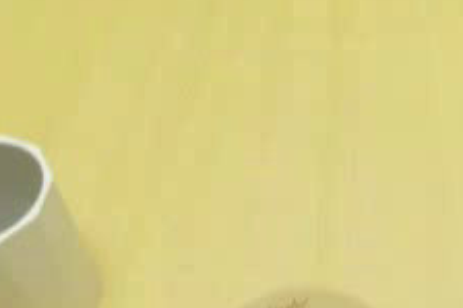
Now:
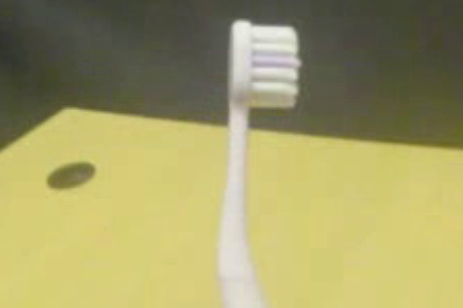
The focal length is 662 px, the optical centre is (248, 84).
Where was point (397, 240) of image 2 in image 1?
[144, 23]
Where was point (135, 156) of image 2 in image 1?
out of view
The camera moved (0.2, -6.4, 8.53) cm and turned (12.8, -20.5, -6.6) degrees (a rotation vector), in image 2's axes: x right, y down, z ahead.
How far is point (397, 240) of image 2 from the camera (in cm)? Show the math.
Match in image 1: (144, 23)
Lens distortion: too large to triangulate
Depth by eye ≈ 47.9 cm
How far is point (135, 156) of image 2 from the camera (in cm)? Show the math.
Match in image 1: out of view, so can't triangulate
Depth by eye ≈ 66.5 cm
